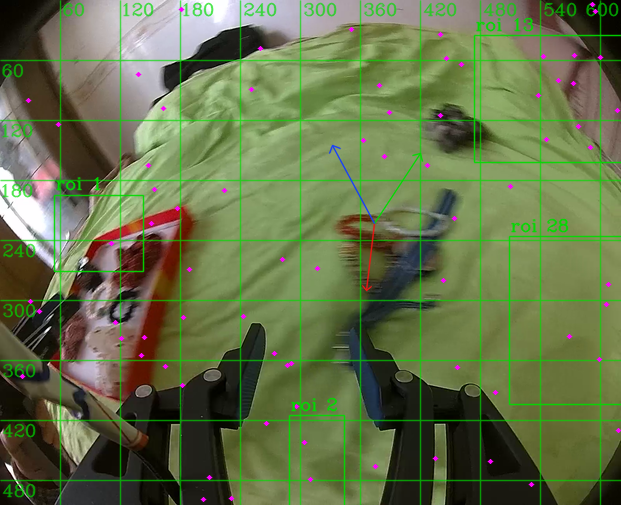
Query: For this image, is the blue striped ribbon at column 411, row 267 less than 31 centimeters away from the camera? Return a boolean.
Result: True
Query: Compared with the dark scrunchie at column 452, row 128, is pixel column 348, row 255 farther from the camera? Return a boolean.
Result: False
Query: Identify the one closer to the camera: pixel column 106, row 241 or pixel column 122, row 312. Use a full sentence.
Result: Of pixel column 122, row 312 and pixel column 106, row 241, the one nearer the lens is pixel column 122, row 312.
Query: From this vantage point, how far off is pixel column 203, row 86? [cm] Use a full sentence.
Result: The range from the camera to pixel column 203, row 86 is 42.1 centimeters.
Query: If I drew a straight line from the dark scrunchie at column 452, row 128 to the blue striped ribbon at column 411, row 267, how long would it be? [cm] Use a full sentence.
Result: The actual distance between the dark scrunchie at column 452, row 128 and the blue striped ribbon at column 411, row 267 is close to 24.8 centimeters.
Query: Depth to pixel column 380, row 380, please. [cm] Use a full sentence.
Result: Pixel column 380, row 380 sits 7.4 centimeters from the camera.
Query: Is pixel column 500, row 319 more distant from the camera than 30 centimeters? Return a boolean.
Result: False
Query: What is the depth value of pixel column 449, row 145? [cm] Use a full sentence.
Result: The depth at pixel column 449, row 145 is 26.5 centimeters.
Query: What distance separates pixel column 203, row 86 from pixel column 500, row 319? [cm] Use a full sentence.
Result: From pixel column 203, row 86 to pixel column 500, row 319 it is 69.9 centimeters.
